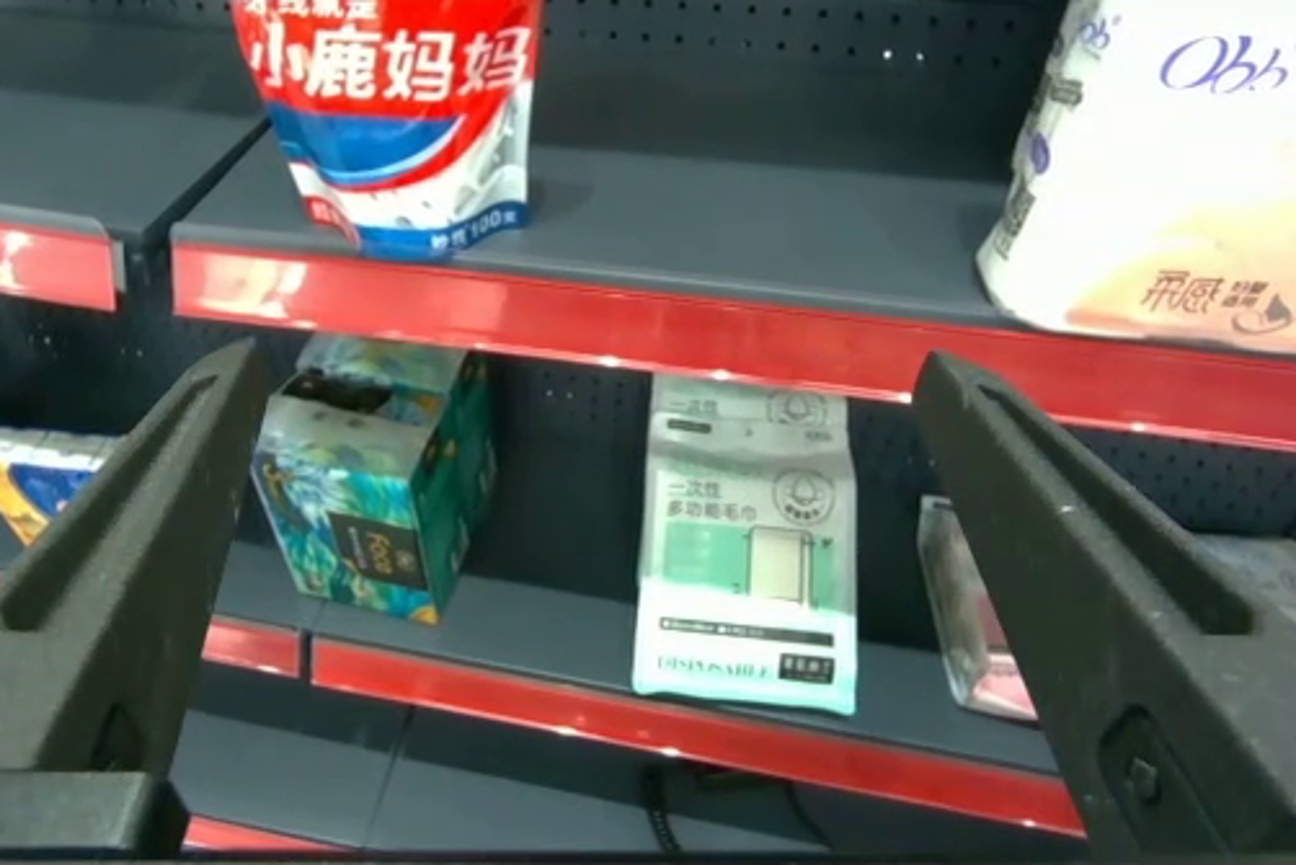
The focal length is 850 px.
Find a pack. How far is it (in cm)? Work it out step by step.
Position in the image: (388, 24)
Endpoints: (264, 96), (530, 96)
Size in pixels = 530 − 264 = 266 px
Real size ≈ 12.1 cm
Depth = focal length × real size / size in pixels = 850 × 12.1 / 266 = 38.7 cm
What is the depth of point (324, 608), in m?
0.68
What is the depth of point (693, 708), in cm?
64.0
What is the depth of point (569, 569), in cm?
73.5
